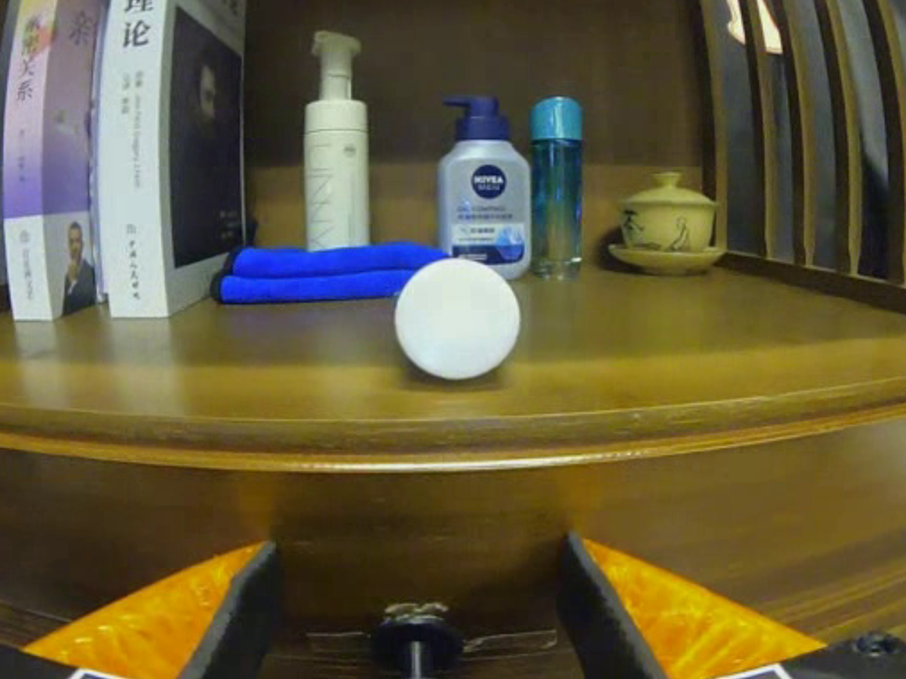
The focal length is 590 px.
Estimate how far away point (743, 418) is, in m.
0.147
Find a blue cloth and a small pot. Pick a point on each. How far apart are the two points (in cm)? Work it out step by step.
Blue cloth: at (265, 262), depth ≈ 32.5 cm
Small pot: at (665, 212), depth ≈ 39.8 cm
Gap across the image ≈ 27.1 cm
Depth gap = 39.8 - 32.5 = 7.3 cm
Distance = sqrt(gap across the image^2 + depth gap^2) = sqrt(27.1^2 + 7.3^2) = 28.1 cm
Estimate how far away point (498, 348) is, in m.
0.170
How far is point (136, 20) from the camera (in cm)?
25.1
